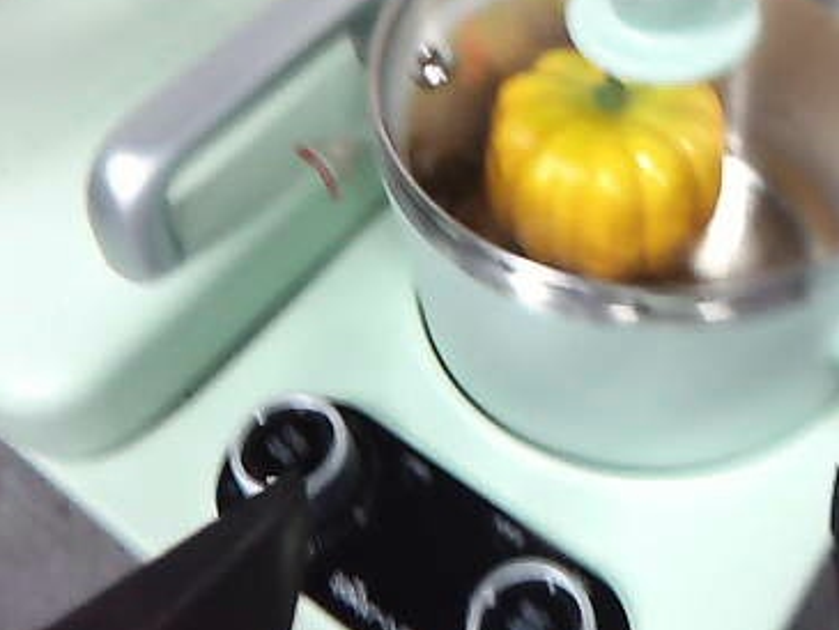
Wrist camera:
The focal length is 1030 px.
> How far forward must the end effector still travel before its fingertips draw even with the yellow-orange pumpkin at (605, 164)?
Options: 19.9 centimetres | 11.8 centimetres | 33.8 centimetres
19.9 centimetres
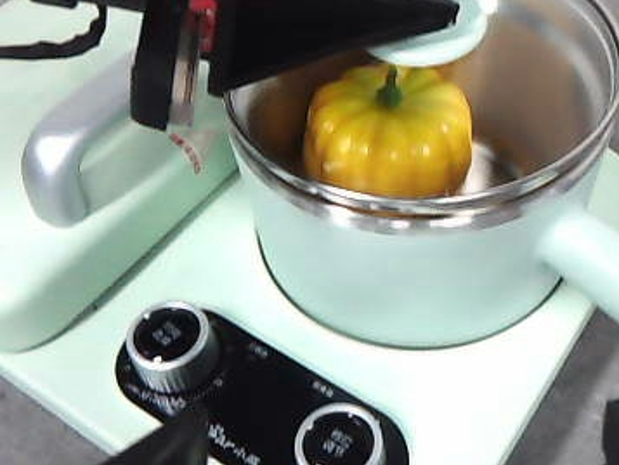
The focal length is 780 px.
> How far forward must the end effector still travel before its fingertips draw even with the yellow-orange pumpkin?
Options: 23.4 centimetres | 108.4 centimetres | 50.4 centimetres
23.4 centimetres
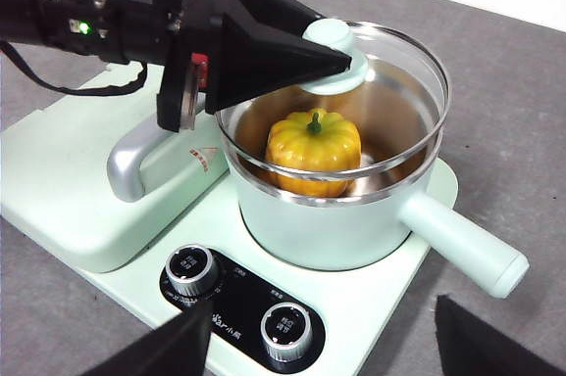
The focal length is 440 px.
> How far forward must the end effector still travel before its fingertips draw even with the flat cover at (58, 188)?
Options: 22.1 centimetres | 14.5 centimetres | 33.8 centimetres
22.1 centimetres
